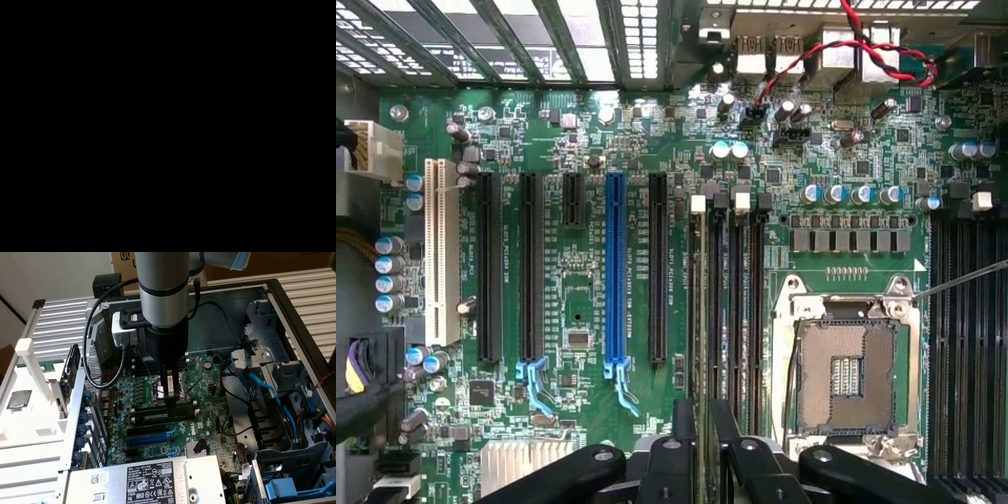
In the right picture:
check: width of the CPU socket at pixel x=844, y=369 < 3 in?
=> Yes
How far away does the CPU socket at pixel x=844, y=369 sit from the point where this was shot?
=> 20.9 cm
